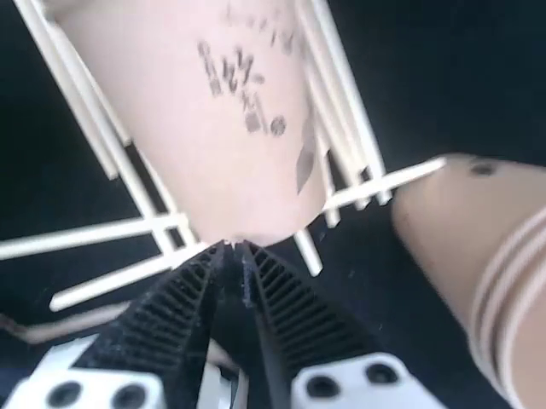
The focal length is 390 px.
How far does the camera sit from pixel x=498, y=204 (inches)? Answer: 4.8 inches
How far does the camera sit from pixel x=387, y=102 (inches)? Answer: 6.7 inches
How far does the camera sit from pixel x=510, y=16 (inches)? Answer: 6.4 inches
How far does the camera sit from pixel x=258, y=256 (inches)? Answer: 4.7 inches
